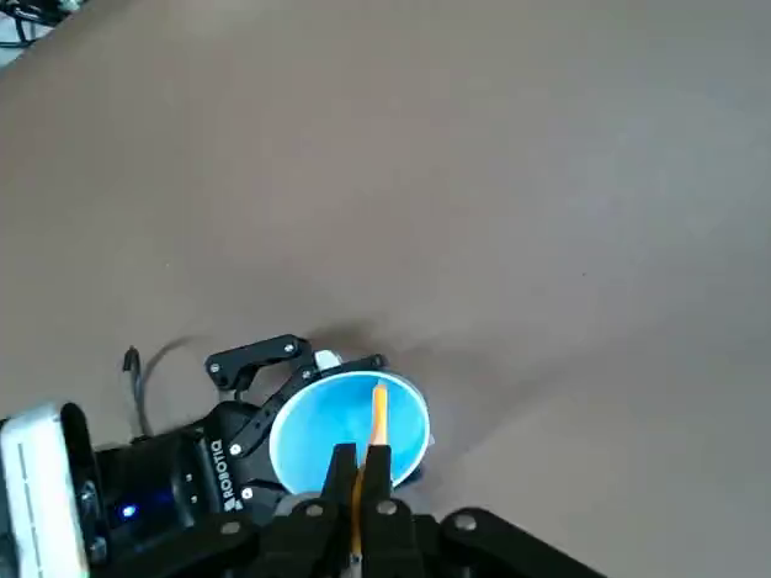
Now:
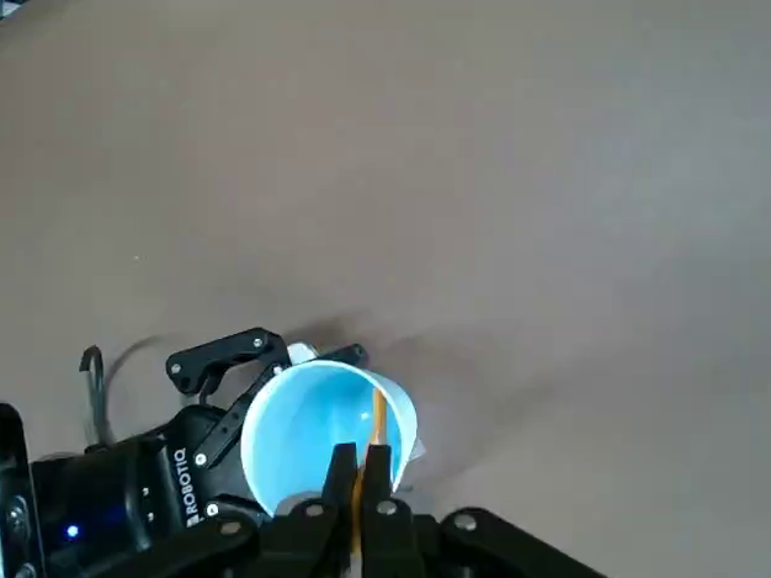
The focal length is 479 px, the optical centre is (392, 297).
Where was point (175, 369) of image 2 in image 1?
[214, 368]
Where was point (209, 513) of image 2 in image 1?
[245, 496]
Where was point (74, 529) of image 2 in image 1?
[130, 509]
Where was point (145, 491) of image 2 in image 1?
[189, 477]
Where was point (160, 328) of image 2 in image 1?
[192, 329]
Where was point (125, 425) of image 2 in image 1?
[162, 419]
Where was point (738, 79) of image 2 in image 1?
[727, 100]
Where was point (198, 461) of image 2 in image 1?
[234, 451]
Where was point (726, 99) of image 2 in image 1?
[716, 118]
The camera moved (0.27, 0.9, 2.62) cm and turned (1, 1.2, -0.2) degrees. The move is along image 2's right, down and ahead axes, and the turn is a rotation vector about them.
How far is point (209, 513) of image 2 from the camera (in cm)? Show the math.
In image 1: (245, 496)
Lens distortion: small
Without the rotation = (245, 496) rotated by (-1, -1.2, 0.2) degrees = (232, 507)
Shift in x = 232 − 209 = 23 px
Pixels from centre = 232 − 392 = -160 px
Depth = (focal length × move right − pixels from centre × move ahead) ÷ shift = (479 × 0.27 − (-160) × 2.62) ÷ 23 = (129.33 − (-419.2)) ÷ 23 = 548.53 ÷ 23 = 23.8 cm
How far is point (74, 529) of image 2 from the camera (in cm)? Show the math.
In image 1: (130, 509)
Lens distortion: small
Without the rotation = (130, 509) rotated by (-1, -1.2, 0.2) degrees = (114, 521)
Shift in x = 114 − 74 = 40 px
Pixels from centre = 114 − 392 = -278 px
Depth = (focal length × move right − pixels from centre × move ahead) ÷ shift = (479 × 0.27 − (-278) × 2.62) ÷ 40 = (129.33 − (-728.36)) ÷ 40 = 857.69 ÷ 40 = 21.4 cm
